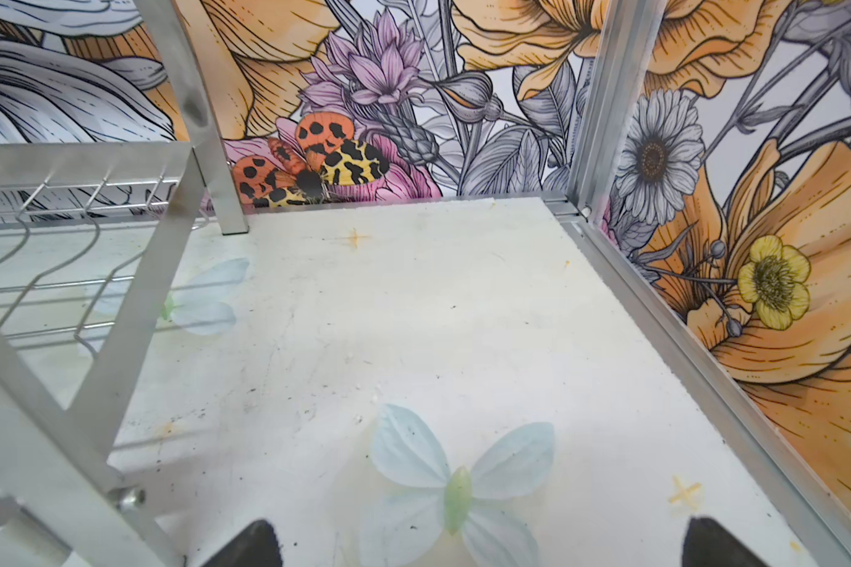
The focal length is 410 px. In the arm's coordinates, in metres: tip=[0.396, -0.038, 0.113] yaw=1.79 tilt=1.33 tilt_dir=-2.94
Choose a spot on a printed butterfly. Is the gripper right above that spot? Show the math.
Printed butterfly: pixel (455, 491)
Spot straight below the gripper: below the picture
Offset right in the picture ≈ -0.002 m
Offset up in the picture ≈ 0.066 m
Picture right, in the arm's axes = (cos(yaw), sin(yaw)) = (cos(1.79), sin(1.79)) = (-0.217, 0.976)
Picture up, in the arm's axes = (-sin(yaw), cos(yaw)) = (-0.976, -0.217)
Move = offset right · picture right + offset up · picture up = -0.002 · (-0.217, 0.976) + 0.066 · (-0.976, -0.217) = (-0.064, -0.016) m
New position = tip + move = (0.396, -0.038) + (-0.064, -0.016) = (0.332, -0.054) m
Distance to move = √((-0.064)² + (-0.016)²) = 0.066 m
Lined up (within 0.02 m)? 0.066 ≥ 0.02, so no
